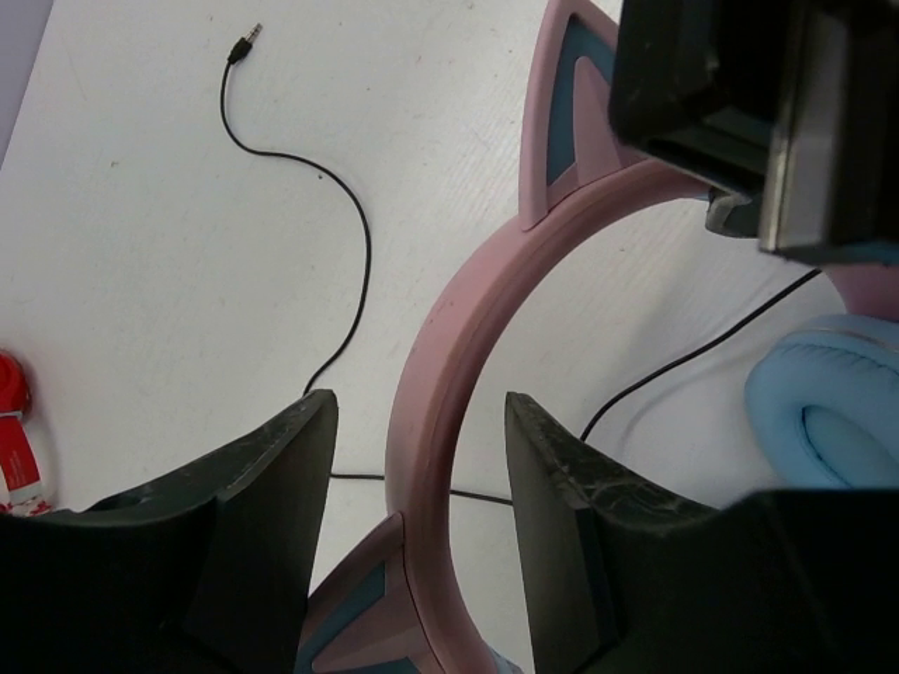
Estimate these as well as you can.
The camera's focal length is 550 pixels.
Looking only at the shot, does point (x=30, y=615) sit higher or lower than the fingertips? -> Point (x=30, y=615) is lower in the shot.
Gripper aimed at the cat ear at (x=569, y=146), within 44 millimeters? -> nope
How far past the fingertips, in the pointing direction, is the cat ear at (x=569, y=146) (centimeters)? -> Roughly 2.9 centimeters.
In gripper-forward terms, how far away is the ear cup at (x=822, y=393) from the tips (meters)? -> Something like 0.010 meters.
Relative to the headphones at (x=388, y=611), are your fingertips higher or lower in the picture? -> In the picture, the fingertips appear higher than the headphones at (x=388, y=611).
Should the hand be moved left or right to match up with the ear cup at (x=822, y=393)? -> Right, that's it.
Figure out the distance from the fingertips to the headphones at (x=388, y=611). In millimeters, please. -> It's 51 millimeters.
